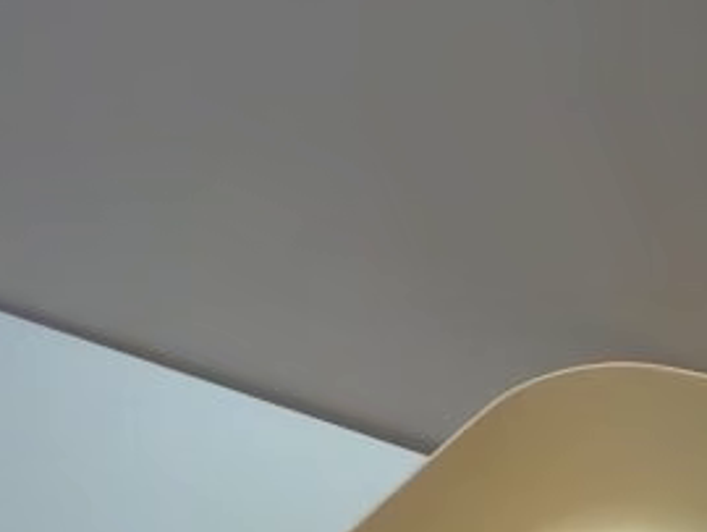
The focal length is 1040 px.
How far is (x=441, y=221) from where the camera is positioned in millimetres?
399

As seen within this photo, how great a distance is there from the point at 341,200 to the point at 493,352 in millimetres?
87

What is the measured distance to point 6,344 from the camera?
2.141 ft

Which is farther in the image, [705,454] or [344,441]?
[344,441]

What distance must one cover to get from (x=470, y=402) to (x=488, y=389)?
1.6cm

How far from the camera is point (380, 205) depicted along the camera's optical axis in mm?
418

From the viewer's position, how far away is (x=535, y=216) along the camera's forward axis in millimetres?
366

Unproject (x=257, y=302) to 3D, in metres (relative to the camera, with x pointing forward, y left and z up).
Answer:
(0.512, 0.045, -0.019)

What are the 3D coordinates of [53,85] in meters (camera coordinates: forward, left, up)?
(0.529, 0.139, 0.083)

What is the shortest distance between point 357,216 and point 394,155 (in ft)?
0.134

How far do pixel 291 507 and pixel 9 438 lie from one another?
0.180 metres

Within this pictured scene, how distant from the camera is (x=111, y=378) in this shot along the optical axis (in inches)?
23.62

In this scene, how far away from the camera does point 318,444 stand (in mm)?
505

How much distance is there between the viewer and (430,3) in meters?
0.350

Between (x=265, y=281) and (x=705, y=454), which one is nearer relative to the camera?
(x=705, y=454)

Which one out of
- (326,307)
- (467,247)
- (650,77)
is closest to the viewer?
(650,77)

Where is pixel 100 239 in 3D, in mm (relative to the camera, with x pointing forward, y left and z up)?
(578, 131, 12)

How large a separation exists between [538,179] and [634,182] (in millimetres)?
39

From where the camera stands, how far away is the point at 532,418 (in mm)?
366

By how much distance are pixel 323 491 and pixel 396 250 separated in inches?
4.87

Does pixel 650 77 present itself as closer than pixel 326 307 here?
Yes

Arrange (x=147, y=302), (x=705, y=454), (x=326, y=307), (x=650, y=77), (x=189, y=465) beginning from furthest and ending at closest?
(x=147, y=302), (x=189, y=465), (x=326, y=307), (x=705, y=454), (x=650, y=77)

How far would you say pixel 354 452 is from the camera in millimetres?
494
